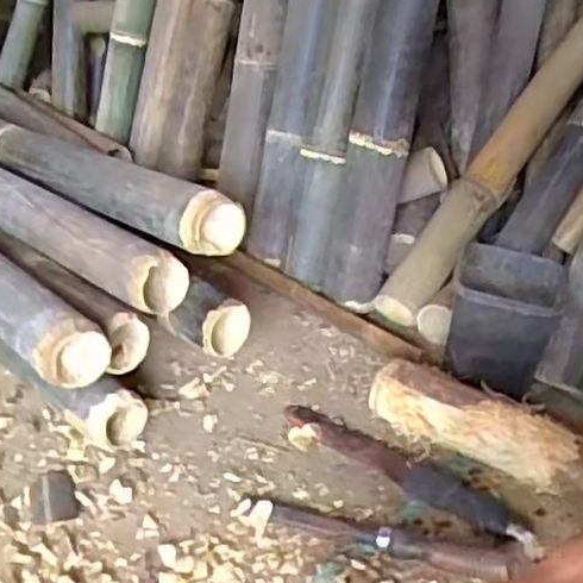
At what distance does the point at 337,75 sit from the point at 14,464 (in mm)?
559

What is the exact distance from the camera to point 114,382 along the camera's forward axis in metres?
0.81

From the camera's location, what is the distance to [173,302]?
0.82 meters

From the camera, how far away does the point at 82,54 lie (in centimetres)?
158.6

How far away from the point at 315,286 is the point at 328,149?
0.17 metres

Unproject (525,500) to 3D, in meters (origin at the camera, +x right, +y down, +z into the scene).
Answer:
(0.207, 0.184, 0.737)

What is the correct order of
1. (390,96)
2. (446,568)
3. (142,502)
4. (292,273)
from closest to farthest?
(446,568) → (142,502) → (390,96) → (292,273)

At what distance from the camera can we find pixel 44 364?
2.364ft

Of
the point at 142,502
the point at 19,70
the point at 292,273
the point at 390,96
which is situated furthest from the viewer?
the point at 19,70

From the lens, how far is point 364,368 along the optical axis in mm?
916

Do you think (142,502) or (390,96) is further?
(390,96)

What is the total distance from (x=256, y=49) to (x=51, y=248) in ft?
1.27

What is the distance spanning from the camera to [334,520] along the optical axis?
0.73m

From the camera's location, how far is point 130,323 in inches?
30.99

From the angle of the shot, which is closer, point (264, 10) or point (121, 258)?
point (121, 258)

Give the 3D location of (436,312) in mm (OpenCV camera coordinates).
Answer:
(163, 23, 922)

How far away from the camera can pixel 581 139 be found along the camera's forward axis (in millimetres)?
932

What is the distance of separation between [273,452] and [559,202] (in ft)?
1.45

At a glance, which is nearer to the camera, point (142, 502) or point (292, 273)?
point (142, 502)

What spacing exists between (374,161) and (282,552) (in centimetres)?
44.4

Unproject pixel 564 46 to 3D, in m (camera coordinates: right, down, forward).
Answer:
(0.363, -0.325, 1.067)

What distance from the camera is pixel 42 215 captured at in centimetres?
89.1

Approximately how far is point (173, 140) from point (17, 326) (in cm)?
53.5
